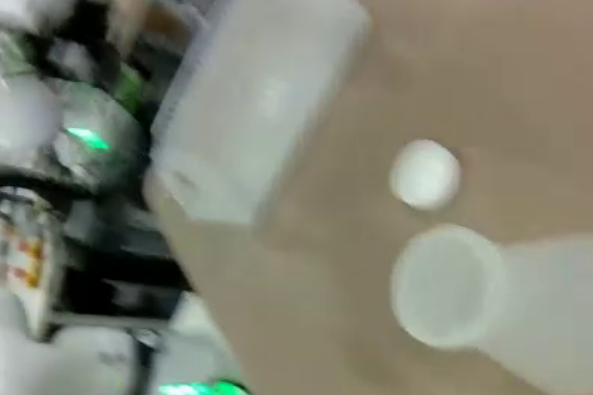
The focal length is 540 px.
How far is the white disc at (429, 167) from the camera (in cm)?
43.8
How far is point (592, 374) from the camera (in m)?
0.28
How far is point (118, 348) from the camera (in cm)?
73.2
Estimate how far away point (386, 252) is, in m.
0.46
